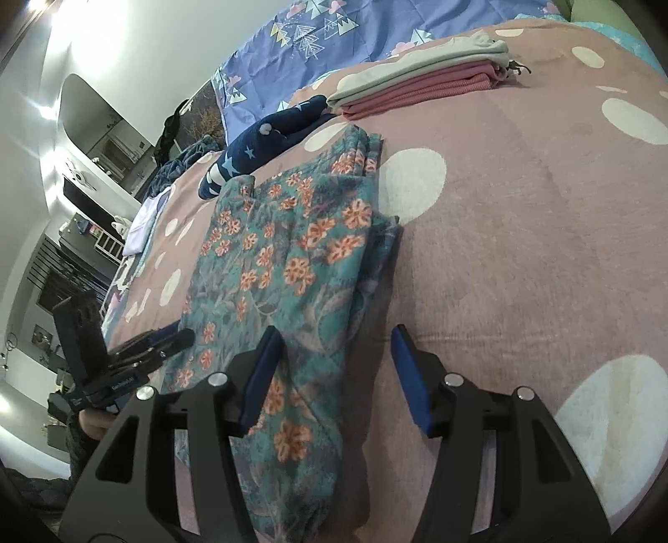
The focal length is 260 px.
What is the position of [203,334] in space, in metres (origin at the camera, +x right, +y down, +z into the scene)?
(-0.112, 0.058, 0.192)

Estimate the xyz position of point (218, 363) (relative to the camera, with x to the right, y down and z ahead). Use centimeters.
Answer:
(-8.2, 6.9, 15.9)

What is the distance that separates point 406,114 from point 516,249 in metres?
0.189

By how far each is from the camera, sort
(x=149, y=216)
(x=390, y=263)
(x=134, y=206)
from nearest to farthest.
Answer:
(x=390, y=263)
(x=149, y=216)
(x=134, y=206)

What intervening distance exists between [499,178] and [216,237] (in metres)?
0.265

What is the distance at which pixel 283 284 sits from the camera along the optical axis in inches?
5.88

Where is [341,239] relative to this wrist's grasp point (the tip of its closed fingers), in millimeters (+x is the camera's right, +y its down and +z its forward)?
(2, -50, 6)

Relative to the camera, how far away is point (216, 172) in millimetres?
520

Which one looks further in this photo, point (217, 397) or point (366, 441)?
point (366, 441)

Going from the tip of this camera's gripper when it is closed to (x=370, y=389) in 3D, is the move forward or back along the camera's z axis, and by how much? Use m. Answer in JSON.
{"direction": "back", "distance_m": 0.025}

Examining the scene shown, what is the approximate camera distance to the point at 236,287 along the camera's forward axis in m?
0.191

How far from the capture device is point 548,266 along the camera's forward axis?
7.8 cm

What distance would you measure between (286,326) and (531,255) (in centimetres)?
12.0

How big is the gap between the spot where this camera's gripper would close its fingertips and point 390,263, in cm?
4.7

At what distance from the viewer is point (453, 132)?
156 millimetres

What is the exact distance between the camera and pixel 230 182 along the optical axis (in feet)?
0.942

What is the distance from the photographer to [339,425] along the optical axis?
0.311ft

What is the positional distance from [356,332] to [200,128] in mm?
1452

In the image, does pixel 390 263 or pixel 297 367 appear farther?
pixel 390 263

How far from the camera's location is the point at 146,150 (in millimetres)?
2873

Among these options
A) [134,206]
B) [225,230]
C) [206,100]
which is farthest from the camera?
[134,206]

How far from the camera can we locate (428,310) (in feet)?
0.351

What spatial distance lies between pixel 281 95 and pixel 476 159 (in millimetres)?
1021

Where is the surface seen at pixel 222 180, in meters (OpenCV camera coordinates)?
(-0.257, -0.195, 0.527)

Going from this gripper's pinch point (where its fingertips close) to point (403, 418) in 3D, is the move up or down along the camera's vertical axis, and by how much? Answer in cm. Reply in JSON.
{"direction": "down", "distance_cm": 2.7}

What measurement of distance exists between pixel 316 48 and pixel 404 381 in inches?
41.81

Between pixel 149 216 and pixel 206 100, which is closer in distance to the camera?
pixel 149 216
